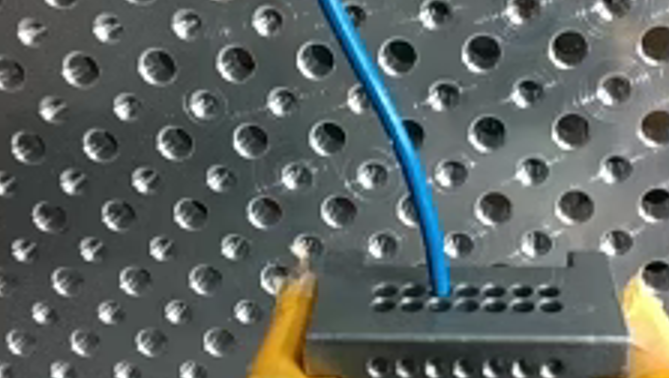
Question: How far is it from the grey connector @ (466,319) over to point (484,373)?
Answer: Around 0.7 centimeters.

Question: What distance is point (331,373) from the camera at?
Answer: Around 11.7 centimeters.

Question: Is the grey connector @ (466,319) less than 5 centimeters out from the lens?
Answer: Nope.

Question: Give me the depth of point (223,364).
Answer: Around 26.4 centimeters.

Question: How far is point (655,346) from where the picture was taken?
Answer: Around 11.3 centimeters.

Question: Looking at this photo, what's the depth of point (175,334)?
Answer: Around 26.3 centimeters.

